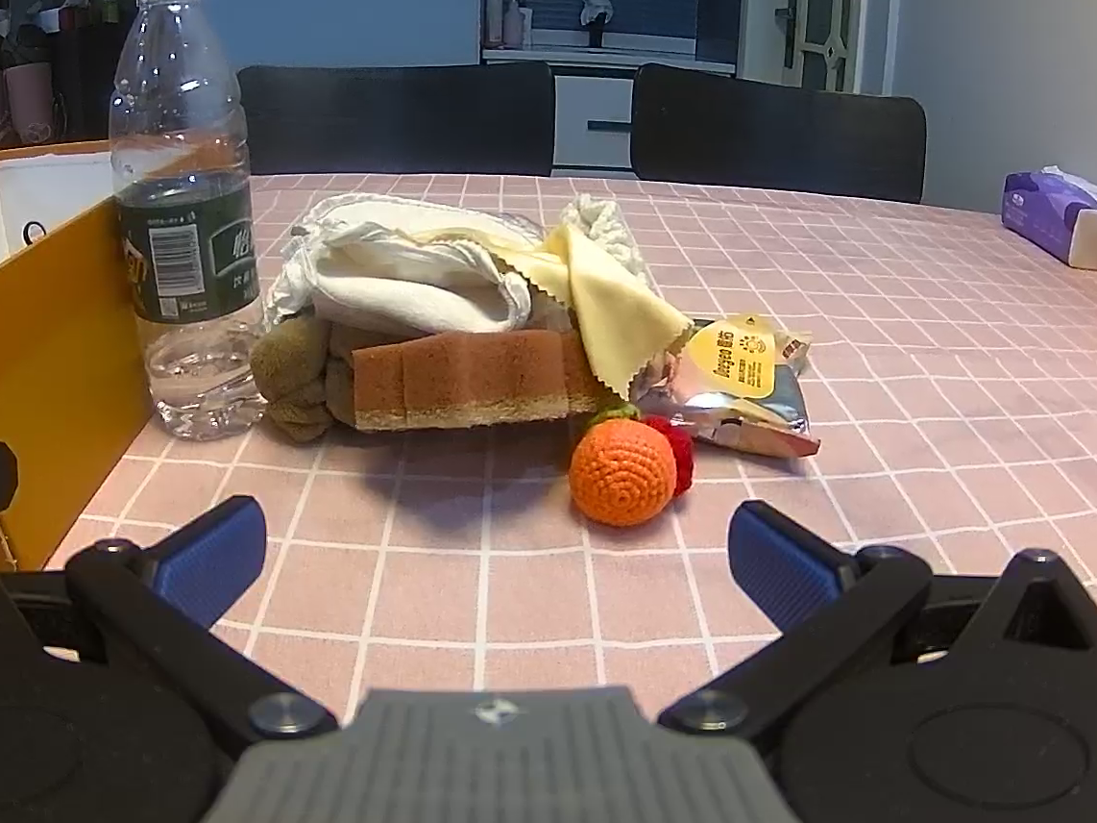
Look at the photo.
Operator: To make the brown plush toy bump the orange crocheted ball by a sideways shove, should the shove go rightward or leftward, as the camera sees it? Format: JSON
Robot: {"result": "rightward"}
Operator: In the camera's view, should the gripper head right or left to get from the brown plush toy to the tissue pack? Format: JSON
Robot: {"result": "right"}
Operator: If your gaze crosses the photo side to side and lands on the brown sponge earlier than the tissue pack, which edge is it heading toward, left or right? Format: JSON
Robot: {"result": "right"}
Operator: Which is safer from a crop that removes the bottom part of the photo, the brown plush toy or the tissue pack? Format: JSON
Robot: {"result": "the tissue pack"}
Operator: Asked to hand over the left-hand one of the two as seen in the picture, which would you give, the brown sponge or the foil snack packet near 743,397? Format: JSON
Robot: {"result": "the brown sponge"}
